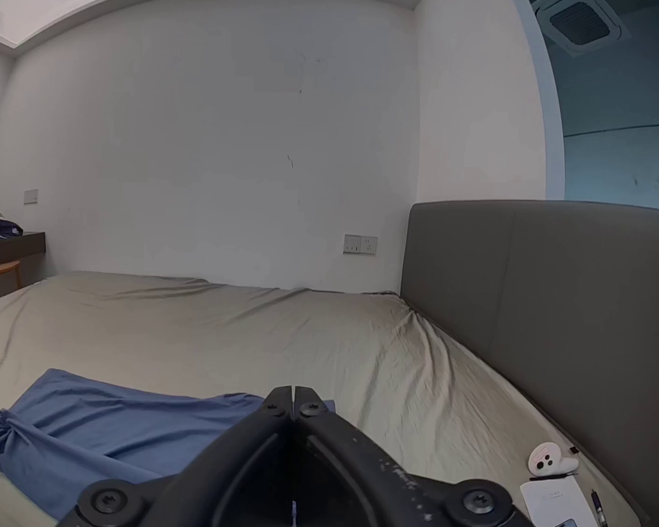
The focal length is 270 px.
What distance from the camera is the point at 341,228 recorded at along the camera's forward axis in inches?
53.63

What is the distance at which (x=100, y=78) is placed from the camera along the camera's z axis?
955 mm

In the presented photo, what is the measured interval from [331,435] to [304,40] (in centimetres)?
169.2

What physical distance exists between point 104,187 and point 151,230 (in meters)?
0.42

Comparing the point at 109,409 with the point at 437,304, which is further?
the point at 437,304

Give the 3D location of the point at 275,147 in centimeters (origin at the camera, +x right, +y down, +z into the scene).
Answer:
(-25.8, -58.1, 124.1)

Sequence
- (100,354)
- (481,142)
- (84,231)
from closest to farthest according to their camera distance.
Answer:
(100,354)
(481,142)
(84,231)

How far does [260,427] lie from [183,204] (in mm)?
1394

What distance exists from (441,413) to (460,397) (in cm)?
9.4

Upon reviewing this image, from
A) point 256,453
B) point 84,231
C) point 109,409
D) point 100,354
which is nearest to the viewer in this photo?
point 256,453

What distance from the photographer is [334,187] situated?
1321mm

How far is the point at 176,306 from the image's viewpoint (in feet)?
3.03

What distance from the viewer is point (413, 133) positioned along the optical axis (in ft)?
4.36

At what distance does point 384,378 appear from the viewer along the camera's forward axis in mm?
632

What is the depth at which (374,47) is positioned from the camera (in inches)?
47.78

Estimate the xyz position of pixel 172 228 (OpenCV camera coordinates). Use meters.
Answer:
(-0.808, -0.188, 1.222)

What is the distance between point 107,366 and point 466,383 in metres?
0.92

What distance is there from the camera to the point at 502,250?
27.11 inches

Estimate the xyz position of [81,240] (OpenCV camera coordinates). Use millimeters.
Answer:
(-1464, -159, 1123)

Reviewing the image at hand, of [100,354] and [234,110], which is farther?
[234,110]

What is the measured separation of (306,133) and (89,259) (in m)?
1.45

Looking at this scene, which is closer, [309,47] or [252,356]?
[252,356]

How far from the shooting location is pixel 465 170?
0.97 metres
